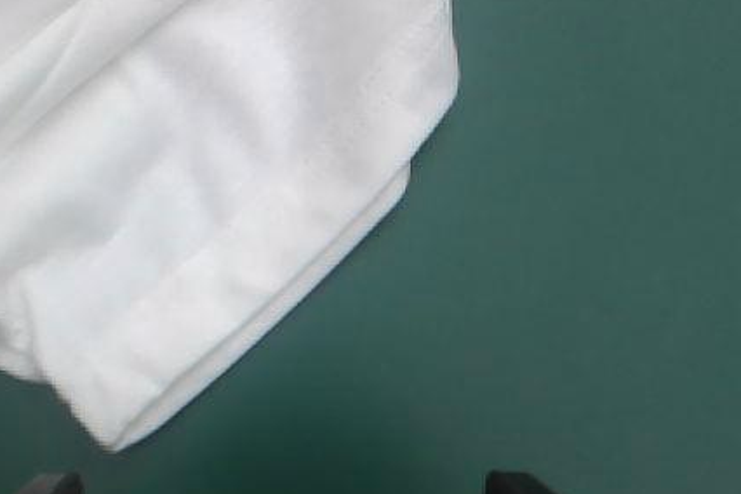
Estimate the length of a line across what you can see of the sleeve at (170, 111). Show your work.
Physical size ≈ 9.2 cm
Endpoints: (73, 14), (329, 270)
Size in pixels = √((329 - 73)² + (270 - 14)²) = 362 px
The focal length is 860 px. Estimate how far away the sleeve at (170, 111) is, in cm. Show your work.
Distance = focal length × physical size / size in pixels = 860 × 9.2 / 362 = 21.9 cm
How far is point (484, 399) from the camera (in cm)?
22.1
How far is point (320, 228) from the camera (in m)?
0.225
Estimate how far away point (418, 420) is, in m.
0.221
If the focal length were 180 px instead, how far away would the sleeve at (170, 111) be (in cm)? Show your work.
Distance = focal length × physical size / size in pixels = 180 × 9.2 / 362 = 4.6 cm
